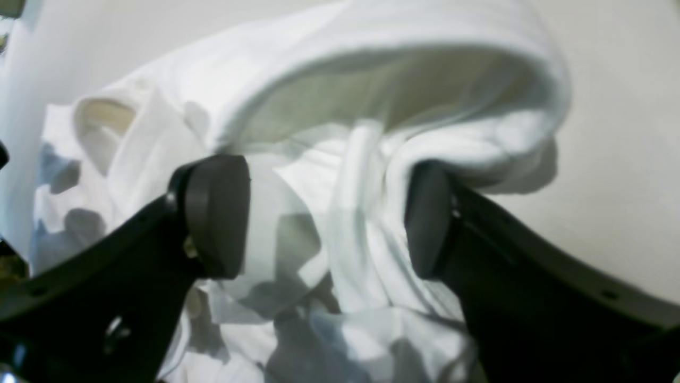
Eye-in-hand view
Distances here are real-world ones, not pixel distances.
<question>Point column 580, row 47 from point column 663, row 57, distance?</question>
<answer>1.8 centimetres</answer>
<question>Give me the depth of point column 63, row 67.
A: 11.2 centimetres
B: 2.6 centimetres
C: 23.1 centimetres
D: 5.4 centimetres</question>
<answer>C</answer>
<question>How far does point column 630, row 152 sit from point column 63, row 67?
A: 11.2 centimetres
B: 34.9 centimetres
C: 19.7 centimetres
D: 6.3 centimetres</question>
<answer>B</answer>
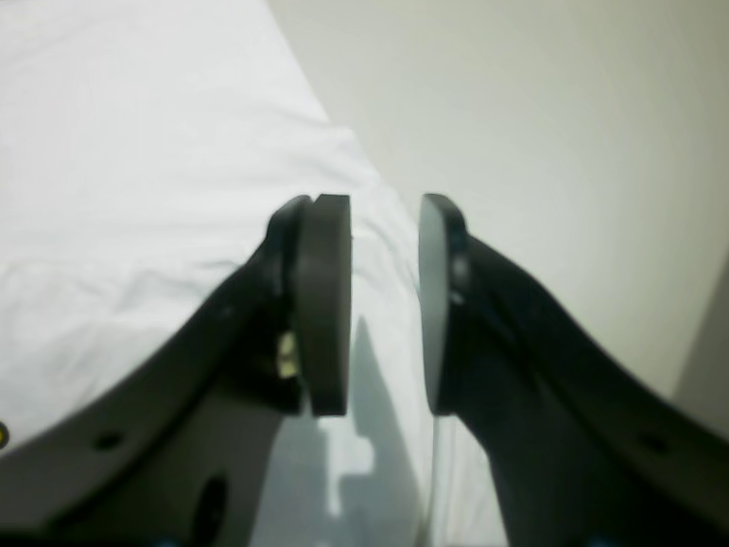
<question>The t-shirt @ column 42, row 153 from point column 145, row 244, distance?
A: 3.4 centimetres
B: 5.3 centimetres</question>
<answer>B</answer>
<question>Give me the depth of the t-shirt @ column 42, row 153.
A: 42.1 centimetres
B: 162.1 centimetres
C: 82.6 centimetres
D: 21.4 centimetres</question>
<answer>D</answer>
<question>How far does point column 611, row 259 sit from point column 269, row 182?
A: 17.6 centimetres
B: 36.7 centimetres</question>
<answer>A</answer>
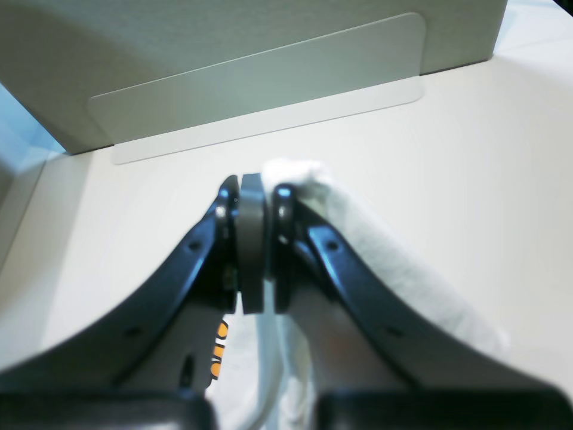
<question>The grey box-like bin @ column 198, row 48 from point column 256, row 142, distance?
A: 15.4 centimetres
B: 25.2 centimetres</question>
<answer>A</answer>
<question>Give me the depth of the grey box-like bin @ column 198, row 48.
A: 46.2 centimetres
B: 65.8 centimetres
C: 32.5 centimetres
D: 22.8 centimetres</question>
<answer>A</answer>
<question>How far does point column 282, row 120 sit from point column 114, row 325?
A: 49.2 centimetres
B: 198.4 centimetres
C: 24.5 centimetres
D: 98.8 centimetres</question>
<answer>A</answer>
